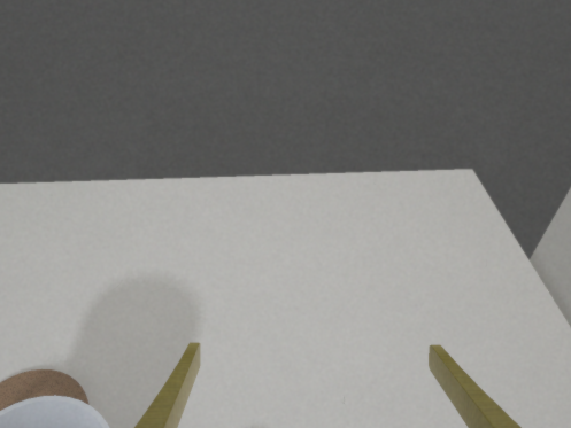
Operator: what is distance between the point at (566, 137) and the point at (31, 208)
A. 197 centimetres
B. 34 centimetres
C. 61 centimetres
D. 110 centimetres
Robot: A
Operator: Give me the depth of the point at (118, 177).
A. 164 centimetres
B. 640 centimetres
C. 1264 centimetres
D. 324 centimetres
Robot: A
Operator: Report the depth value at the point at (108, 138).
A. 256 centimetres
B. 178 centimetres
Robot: B
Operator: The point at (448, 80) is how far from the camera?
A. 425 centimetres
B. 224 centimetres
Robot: B
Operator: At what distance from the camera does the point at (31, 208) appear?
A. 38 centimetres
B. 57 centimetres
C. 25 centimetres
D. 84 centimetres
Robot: B
